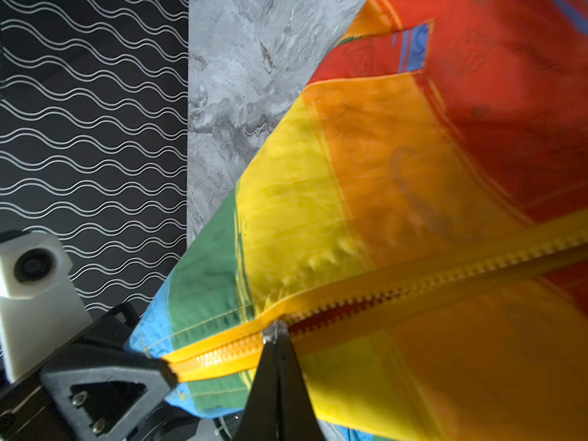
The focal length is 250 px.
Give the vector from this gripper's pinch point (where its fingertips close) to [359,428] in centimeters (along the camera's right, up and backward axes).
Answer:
(3.2, -2.6, -0.3)

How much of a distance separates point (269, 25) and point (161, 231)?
47.8 cm

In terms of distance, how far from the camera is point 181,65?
55.5 centimetres

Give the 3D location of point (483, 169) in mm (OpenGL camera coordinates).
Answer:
(80, 21, -111)

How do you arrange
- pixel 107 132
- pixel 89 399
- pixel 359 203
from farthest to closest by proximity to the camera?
pixel 107 132 → pixel 89 399 → pixel 359 203

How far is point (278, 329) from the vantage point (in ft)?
0.326

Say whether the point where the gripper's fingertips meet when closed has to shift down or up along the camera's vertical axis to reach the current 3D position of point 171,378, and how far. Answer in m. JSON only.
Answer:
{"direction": "down", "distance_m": 0.035}

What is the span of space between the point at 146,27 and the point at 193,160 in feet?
0.941

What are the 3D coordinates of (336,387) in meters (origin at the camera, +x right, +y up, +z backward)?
(0.016, -0.061, -0.099)

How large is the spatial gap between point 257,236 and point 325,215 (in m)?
0.036

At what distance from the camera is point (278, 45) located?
0.945 feet

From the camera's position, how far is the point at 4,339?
0.140m

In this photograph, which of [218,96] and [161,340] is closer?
[161,340]

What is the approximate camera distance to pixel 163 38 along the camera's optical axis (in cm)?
52.2

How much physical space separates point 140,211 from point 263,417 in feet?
1.953

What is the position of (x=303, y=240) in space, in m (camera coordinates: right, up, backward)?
(0.004, -0.009, -0.119)

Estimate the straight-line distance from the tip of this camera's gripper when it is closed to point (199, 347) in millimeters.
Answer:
48

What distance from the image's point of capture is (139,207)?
0.539 metres

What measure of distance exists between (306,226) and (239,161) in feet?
0.904

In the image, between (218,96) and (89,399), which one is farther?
(218,96)

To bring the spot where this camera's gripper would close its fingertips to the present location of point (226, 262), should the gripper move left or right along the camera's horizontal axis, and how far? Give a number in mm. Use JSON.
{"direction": "left", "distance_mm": 29}

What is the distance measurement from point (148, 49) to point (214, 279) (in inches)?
23.69

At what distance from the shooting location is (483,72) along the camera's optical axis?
0.117 m

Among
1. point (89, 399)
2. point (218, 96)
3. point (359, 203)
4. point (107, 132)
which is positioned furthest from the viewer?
point (107, 132)

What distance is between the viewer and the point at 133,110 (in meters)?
0.503

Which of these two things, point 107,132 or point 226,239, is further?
point 107,132

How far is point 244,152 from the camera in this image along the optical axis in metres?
0.356
